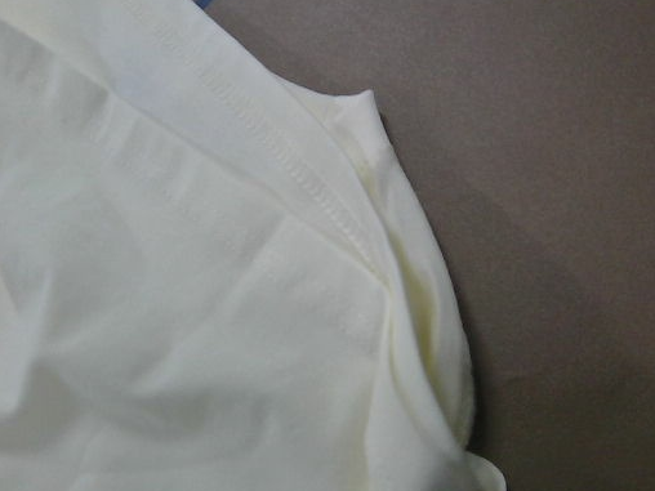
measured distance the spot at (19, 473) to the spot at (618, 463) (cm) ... 18
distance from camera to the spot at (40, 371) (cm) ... 19
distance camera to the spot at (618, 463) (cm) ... 15
